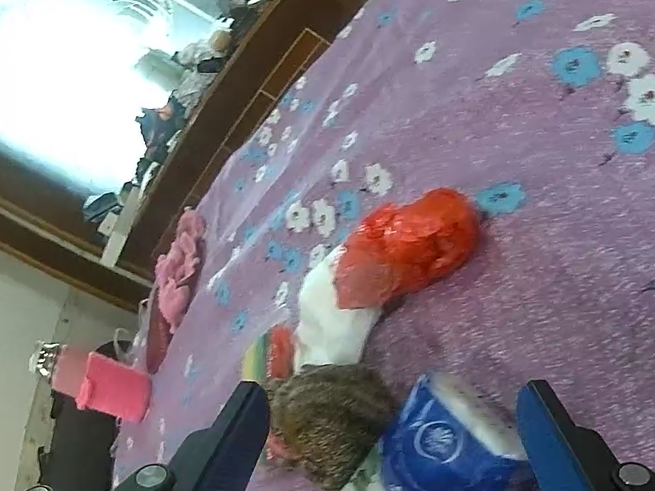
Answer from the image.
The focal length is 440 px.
With fingers that open to 8.4 centimeters, is the red plastic bag at (403, 247) too wide for the gripper to close around it?
1: No
2: Yes
=> 1
Starting at the brown furry toy at (328, 410) in the picture, would you move down or up to reach the red plastic bag at (403, 247)?
1: up
2: down
=> 1
